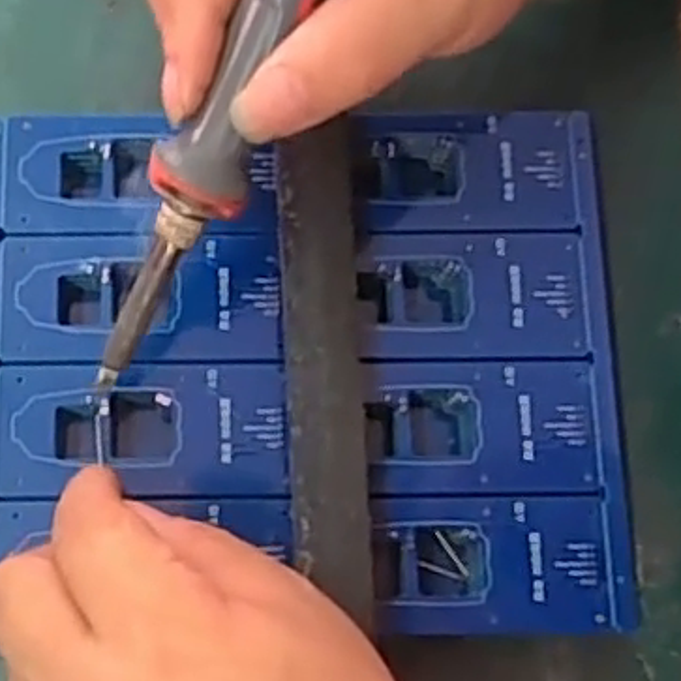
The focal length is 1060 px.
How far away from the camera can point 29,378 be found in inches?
12.33

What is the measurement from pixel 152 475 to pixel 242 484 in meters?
0.027

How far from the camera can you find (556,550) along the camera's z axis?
1.054 ft

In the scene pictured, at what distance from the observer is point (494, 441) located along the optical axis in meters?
0.326

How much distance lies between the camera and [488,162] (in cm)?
34.9

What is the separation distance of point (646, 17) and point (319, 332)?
0.174 meters

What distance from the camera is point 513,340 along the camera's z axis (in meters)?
0.335

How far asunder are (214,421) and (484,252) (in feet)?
0.329

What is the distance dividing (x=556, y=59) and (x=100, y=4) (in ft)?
0.527

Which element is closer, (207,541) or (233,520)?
(207,541)

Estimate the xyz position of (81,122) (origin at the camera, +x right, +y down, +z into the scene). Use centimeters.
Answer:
(-8.3, -7.0, 33.6)

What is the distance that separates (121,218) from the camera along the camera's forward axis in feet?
1.078

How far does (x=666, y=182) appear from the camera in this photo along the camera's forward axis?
37.5 centimetres

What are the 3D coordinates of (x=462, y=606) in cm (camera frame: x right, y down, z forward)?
(3.5, 7.8, 31.3)

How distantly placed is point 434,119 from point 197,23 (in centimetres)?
11.1

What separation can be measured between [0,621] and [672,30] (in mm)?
297

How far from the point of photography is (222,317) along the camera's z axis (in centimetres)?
32.6

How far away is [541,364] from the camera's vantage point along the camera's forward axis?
33.4 cm

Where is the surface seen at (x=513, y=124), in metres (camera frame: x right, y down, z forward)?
(0.054, -0.069, 0.352)
